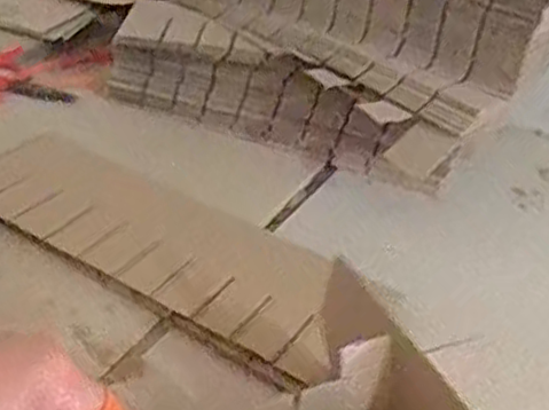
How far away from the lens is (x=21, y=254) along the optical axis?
57.8cm

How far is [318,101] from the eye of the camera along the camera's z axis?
0.736 meters

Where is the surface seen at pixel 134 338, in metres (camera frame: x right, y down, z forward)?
(-0.099, 0.095, 0.540)

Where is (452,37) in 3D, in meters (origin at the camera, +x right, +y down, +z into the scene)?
(0.157, -0.149, 0.688)

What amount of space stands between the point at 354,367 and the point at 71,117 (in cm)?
48.0

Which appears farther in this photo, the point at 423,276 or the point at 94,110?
the point at 94,110

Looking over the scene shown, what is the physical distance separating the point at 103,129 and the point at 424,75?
1.020ft

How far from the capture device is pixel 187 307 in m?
0.553

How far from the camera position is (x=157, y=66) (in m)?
0.770

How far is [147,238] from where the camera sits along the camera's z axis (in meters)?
0.599

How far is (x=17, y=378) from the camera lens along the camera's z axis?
29.6 cm

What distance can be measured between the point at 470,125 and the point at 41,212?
36.1 centimetres

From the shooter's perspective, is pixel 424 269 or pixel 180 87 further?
pixel 180 87

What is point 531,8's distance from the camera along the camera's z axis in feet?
2.116

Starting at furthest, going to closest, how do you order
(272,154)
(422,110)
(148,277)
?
(272,154) → (422,110) → (148,277)

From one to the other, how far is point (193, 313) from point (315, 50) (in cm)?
29.7

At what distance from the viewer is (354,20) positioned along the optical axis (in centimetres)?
72.7

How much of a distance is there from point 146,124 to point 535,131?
0.406 m

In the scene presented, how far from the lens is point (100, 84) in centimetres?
81.4

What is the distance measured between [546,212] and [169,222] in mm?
346

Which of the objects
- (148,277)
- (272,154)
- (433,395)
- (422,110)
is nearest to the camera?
(433,395)

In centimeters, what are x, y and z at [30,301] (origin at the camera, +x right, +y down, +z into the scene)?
(-17.4, 6.9, 54.0)
